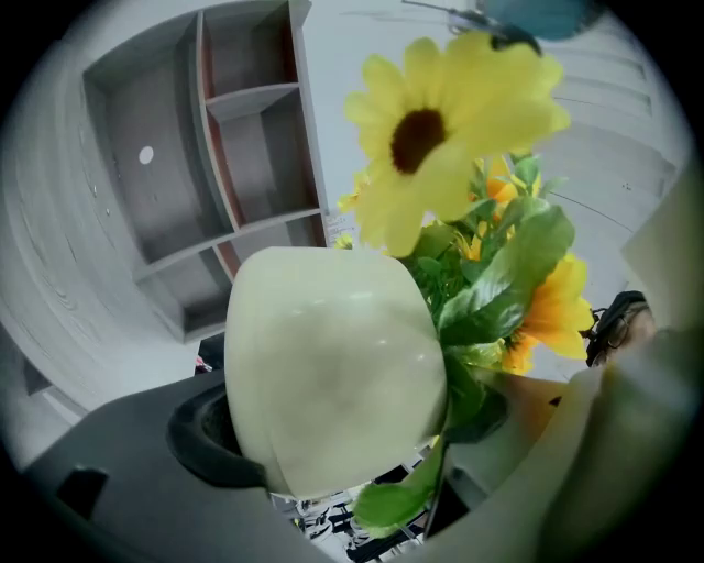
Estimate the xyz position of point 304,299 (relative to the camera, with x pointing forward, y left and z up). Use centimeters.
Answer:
(8.5, 2.5, -1.0)

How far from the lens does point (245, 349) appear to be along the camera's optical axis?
0.070 metres

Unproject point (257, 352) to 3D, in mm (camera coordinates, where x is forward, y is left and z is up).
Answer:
(70, 45, -35)

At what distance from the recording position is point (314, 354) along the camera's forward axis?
0.249 feet

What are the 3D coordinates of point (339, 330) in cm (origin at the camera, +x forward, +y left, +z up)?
(8.1, 0.6, -2.5)

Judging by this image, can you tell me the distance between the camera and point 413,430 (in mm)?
64

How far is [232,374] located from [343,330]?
61mm

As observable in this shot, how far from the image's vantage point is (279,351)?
73 millimetres

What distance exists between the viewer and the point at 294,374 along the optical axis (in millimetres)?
71

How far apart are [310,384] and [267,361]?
0.023m

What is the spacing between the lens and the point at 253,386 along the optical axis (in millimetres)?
64

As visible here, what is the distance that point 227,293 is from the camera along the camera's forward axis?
0.470 meters

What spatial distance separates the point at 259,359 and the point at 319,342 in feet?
0.101

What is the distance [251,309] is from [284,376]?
0.038m

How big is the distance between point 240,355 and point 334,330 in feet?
0.161

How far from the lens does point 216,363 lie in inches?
27.65

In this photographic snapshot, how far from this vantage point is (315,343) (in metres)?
0.077
